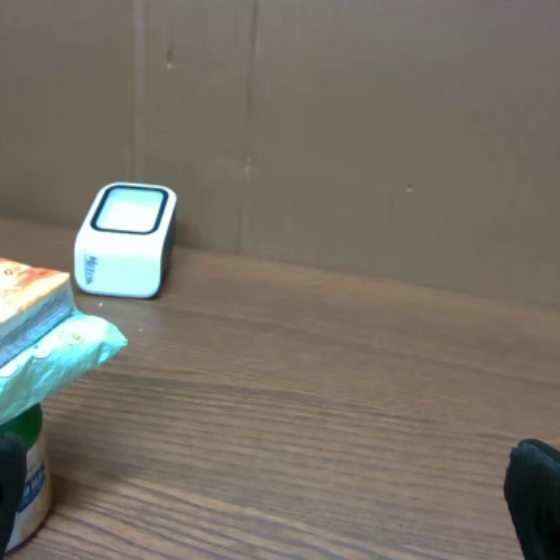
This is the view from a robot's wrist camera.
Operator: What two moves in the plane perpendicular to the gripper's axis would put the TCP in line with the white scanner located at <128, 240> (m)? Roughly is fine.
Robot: Left by 0.14 m, down by 0.11 m
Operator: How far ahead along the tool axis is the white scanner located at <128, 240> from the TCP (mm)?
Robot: 405 mm
